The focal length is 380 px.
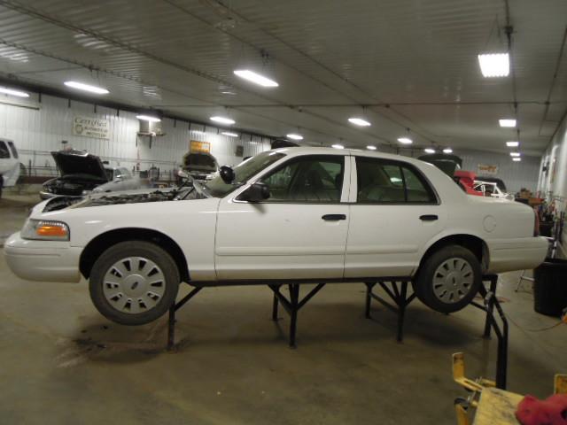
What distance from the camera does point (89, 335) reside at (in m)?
3.40

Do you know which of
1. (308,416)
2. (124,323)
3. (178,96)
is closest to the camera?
(308,416)

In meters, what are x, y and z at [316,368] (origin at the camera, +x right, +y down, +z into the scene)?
(0.26, 1.25, 3.05)

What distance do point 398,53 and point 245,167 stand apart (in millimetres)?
5318

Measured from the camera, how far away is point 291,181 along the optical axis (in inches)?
127

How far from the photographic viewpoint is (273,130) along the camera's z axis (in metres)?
21.7

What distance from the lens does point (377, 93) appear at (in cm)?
1092

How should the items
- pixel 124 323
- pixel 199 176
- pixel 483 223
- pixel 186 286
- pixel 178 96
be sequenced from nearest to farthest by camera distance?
1. pixel 124 323
2. pixel 483 223
3. pixel 186 286
4. pixel 199 176
5. pixel 178 96

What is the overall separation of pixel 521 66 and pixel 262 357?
25.2 feet

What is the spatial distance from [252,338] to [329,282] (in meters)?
0.95

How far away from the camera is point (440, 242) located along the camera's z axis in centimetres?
346

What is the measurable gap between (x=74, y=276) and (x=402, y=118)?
14.0 m

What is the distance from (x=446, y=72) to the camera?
8.32 m

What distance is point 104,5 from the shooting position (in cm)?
611

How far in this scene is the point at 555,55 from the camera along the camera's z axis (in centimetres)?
677

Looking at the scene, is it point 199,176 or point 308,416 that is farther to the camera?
point 199,176

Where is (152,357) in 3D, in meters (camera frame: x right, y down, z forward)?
(-1.05, 1.16, 3.08)

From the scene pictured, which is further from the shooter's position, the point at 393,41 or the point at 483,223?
the point at 393,41

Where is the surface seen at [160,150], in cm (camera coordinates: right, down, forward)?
(-588, -295, 1836)

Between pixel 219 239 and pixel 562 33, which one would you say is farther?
pixel 562 33

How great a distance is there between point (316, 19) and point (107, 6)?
11.0 ft

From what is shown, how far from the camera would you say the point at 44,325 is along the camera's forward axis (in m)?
3.52

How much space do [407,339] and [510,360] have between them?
885 mm
